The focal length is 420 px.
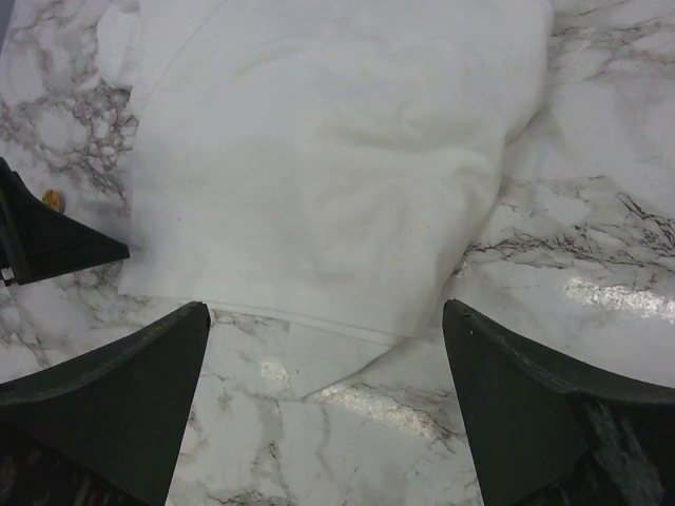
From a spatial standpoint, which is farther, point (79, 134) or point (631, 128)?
point (79, 134)

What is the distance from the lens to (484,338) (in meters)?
0.105

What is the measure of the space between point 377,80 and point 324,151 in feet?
0.198

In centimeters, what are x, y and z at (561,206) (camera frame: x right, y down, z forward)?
(13.9, -3.1, 25.9)

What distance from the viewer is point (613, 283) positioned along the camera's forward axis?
241 millimetres

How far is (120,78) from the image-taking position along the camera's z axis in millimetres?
469

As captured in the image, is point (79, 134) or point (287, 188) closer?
point (287, 188)

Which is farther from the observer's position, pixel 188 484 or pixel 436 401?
pixel 188 484

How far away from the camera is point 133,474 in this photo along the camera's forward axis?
0.095 metres

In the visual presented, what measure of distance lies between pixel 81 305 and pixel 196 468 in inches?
9.00

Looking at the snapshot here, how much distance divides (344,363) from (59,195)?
42.2cm

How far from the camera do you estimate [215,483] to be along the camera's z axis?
13.59 inches

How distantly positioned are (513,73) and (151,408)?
0.882ft

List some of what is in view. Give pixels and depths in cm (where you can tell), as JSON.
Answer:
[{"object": "shirt", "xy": [316, 179], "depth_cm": 30.3}, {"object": "brooch", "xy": [50, 196]}]

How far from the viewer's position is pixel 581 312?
246 millimetres

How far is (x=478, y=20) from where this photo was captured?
0.268 metres

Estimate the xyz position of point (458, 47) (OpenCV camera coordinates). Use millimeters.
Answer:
(77, -136, 268)

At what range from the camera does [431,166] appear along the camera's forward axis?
0.277 metres
